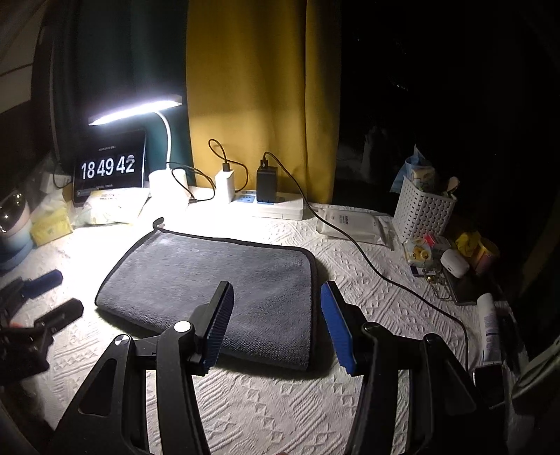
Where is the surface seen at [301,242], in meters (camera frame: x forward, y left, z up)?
(0.371, -0.041, -0.023)

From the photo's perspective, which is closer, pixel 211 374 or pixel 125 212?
pixel 211 374

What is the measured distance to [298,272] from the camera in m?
0.293

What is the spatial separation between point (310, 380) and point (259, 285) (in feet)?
0.448

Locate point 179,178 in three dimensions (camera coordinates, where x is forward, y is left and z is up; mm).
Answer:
(425, 213, 110)

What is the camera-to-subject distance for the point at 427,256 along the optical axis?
306 millimetres

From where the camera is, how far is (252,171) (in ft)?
1.498

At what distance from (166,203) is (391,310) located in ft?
1.555

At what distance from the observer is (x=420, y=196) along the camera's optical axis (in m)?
0.316

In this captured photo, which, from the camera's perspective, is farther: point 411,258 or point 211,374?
point 411,258

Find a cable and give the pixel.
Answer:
(383,277)

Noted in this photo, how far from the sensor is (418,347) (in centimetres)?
6.3

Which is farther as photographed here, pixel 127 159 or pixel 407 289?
pixel 127 159

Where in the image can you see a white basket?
(423, 210)

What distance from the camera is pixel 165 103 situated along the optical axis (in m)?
0.229

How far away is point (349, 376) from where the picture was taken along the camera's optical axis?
178 millimetres

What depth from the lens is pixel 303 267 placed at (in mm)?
303

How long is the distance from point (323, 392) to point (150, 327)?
20.0 centimetres

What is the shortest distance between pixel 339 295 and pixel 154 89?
52.5 cm
